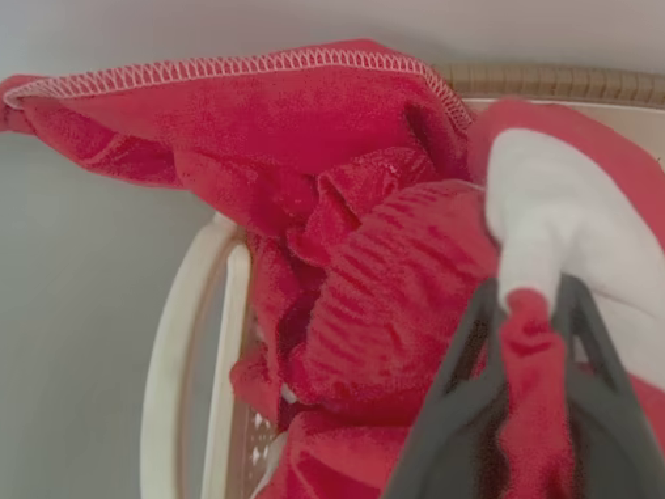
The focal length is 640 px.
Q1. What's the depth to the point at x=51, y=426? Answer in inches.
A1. Around 14.2 inches

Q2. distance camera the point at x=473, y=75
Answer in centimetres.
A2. Around 25.0 centimetres

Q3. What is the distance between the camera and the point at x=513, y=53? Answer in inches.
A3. Around 9.6 inches

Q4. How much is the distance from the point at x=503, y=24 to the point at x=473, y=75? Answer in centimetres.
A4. Around 2.7 centimetres

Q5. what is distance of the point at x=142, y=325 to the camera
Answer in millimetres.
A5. Around 369 millimetres

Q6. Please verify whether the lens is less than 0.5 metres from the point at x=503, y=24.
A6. Yes

